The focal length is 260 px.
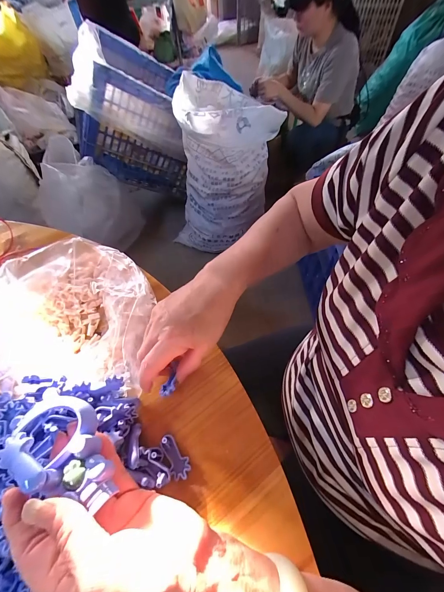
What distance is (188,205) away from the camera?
129.8 cm

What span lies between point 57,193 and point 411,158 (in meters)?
1.27

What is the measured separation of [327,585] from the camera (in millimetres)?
179

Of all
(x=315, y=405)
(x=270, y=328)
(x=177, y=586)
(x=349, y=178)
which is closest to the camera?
(x=177, y=586)

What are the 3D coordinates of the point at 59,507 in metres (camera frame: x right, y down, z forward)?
(-0.096, 0.125, 0.154)

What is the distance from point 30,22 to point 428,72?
8.011 feet

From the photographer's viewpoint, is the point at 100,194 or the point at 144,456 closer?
the point at 144,456

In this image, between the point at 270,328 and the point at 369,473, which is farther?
the point at 270,328

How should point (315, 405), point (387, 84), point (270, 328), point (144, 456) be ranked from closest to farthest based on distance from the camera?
point (144, 456) < point (315, 405) < point (270, 328) < point (387, 84)

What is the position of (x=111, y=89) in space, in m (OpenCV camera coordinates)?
(-0.446, -0.832, 1.044)

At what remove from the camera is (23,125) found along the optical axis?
4.546 ft

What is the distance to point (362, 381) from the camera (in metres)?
0.23

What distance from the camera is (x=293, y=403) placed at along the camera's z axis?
0.36 metres

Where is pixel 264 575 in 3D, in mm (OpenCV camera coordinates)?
(26, 172, 160)

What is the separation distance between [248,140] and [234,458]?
105.6 centimetres

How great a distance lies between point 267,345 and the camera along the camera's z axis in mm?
564

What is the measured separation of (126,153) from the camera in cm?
125.3

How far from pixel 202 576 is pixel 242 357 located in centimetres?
42.5

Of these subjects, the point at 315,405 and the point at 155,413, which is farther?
the point at 315,405

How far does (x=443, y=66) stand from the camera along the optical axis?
1390mm

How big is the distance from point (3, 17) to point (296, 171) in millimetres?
1967

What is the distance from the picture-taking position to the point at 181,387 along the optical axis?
0.941 ft

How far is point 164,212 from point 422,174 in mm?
1375
